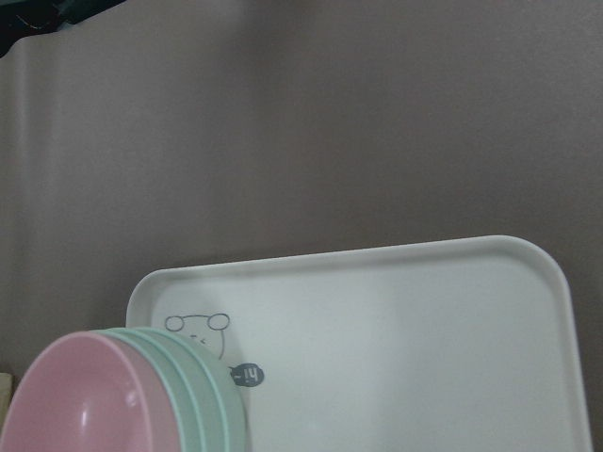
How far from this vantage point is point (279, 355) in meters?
0.30

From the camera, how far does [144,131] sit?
39.3cm

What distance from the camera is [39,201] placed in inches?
17.14

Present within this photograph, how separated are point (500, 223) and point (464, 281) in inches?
1.60

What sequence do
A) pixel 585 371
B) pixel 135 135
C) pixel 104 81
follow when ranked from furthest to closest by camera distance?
pixel 104 81 → pixel 135 135 → pixel 585 371

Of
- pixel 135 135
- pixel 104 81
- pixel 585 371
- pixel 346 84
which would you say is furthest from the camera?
pixel 104 81

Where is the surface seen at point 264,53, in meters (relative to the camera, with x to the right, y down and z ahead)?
(-0.031, -0.139, 0.354)

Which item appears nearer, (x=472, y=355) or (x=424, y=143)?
(x=472, y=355)

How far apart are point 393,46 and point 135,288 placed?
0.27 metres

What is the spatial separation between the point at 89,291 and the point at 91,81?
0.21 m

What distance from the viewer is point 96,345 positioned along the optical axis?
0.805 feet

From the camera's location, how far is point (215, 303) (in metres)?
0.33

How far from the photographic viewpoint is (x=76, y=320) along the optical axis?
15.20 inches

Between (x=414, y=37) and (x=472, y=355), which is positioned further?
(x=414, y=37)

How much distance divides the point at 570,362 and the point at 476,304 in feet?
0.18

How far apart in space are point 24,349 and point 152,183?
8.02 inches

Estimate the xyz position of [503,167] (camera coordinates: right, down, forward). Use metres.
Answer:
(0.122, -0.035, 0.265)

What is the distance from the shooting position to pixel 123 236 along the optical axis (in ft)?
1.25

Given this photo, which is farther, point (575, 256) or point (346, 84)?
point (346, 84)

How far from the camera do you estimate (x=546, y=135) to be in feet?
0.85

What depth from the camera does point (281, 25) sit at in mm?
351

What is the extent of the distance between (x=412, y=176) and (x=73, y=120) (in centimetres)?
34.5

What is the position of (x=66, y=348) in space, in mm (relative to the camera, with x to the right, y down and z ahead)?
(-139, 73, 255)
